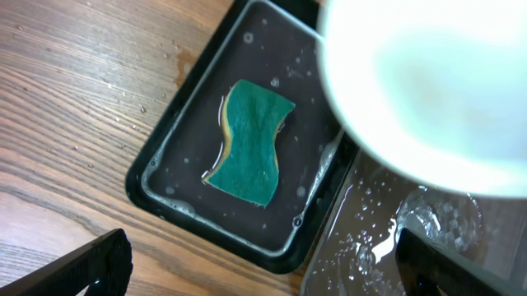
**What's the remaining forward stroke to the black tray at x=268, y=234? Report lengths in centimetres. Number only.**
15.0

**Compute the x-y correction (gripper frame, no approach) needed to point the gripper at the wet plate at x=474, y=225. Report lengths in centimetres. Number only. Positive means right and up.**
28.2, -17.6

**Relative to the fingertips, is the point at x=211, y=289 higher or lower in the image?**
lower

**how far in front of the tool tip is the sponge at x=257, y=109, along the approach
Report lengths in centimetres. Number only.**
18.9

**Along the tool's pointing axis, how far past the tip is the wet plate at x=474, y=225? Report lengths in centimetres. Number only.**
20.2

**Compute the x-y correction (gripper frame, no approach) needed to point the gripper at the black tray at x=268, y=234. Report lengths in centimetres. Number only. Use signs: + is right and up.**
0.5, -14.1

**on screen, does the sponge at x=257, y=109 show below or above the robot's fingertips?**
above

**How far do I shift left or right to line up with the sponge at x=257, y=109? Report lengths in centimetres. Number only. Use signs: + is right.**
-0.7

